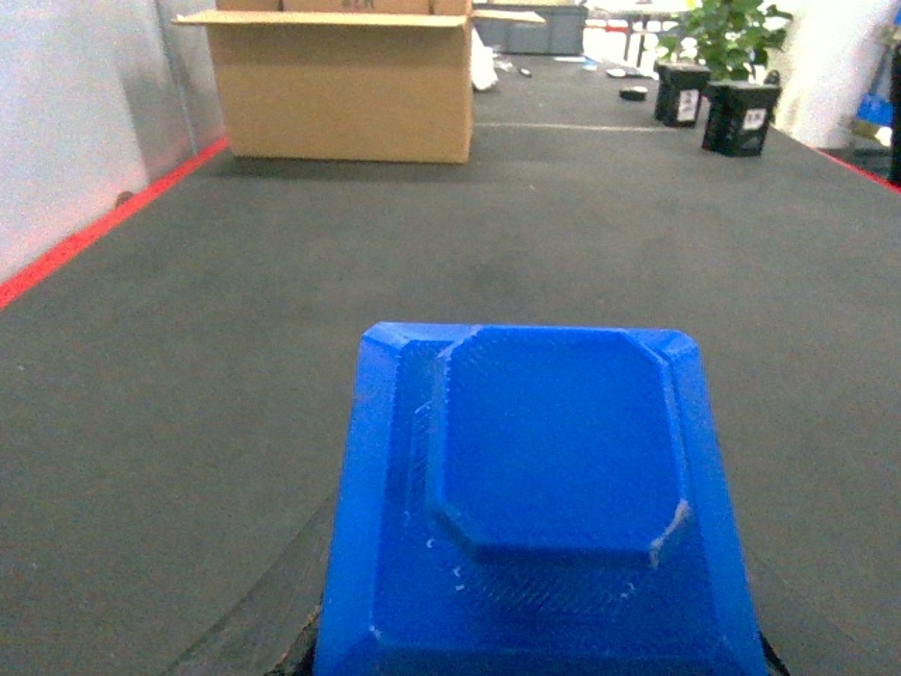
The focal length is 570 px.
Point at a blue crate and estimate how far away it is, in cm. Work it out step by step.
Position in the image: (532, 521)
Edges: (339, 499), (728, 499)
Apparent span = 728 - 339 = 389 px
Physical span ≈ 4.5 cm
Depth = focal length × physical span / apparent span = 570 × 4.5 / 389 = 6.6 cm
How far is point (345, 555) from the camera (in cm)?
6.3
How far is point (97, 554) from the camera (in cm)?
35.7
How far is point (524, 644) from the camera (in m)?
0.060
